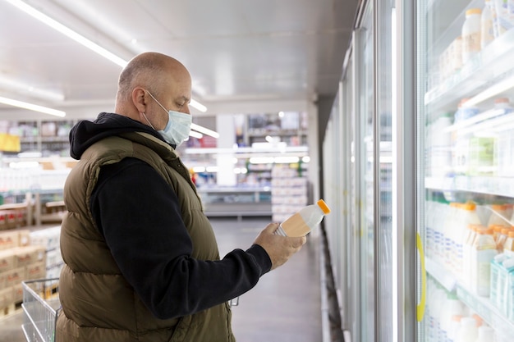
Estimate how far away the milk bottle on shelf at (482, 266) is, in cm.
140.5
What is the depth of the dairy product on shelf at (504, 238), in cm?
136.3
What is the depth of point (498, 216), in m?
1.466
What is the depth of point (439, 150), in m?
1.639
